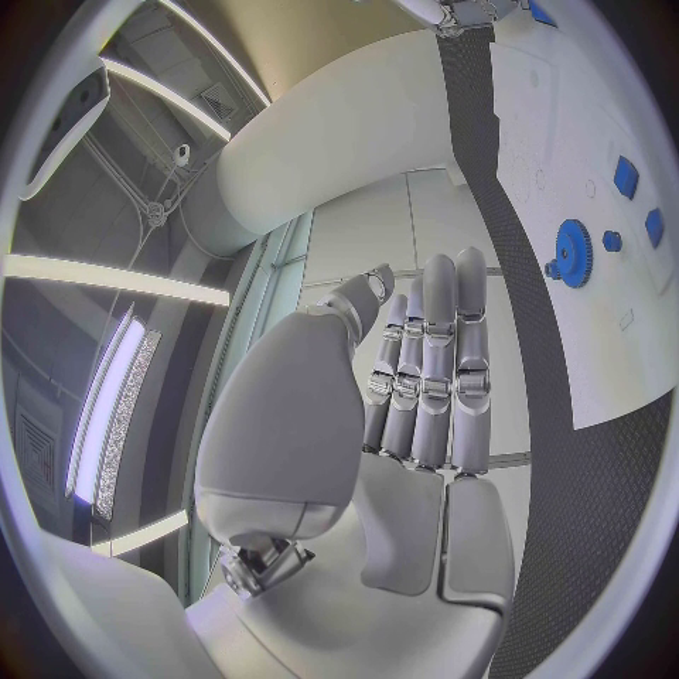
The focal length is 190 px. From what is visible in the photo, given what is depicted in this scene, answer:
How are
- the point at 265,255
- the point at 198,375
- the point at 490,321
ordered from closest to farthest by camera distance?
1. the point at 490,321
2. the point at 198,375
3. the point at 265,255

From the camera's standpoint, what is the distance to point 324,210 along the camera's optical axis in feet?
5.635

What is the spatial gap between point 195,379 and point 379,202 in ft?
6.387

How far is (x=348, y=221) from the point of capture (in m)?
1.536

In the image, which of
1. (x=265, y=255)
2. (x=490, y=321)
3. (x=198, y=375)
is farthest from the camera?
(x=265, y=255)

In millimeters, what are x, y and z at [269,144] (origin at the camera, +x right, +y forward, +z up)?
(-488, 968, 1041)

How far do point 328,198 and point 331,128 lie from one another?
1.511 ft

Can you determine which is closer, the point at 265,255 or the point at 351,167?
the point at 351,167

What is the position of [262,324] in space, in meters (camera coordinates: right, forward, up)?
(-0.725, 1.634, 0.121)

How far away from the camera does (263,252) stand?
68.97 inches

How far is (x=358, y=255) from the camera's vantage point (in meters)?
1.372

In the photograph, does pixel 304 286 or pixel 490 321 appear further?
pixel 304 286

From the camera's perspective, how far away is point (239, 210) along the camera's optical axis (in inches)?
49.99

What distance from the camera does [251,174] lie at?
1.092m

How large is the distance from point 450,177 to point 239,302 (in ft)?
6.715

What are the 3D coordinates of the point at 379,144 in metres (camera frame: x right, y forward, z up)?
(0.234, 0.979, 1.009)

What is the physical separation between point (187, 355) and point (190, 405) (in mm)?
340

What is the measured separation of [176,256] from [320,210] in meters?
1.379

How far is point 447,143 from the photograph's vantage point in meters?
0.897

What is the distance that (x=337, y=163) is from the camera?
3.561ft

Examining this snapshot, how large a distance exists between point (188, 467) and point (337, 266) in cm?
164.7

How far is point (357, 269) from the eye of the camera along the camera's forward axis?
1.300 m

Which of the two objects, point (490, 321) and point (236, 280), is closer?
point (490, 321)
